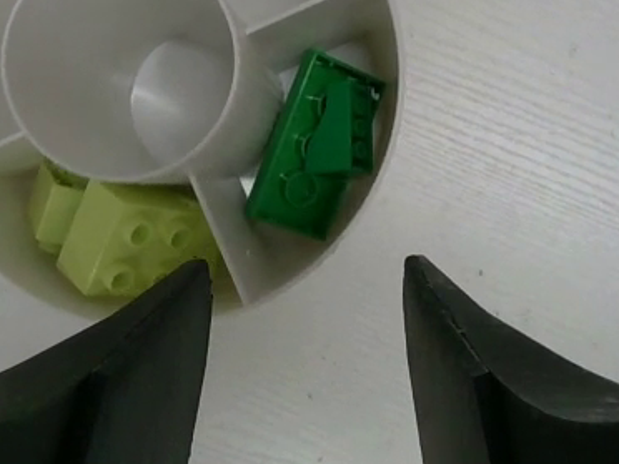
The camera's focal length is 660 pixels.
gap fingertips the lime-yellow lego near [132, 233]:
7 cm
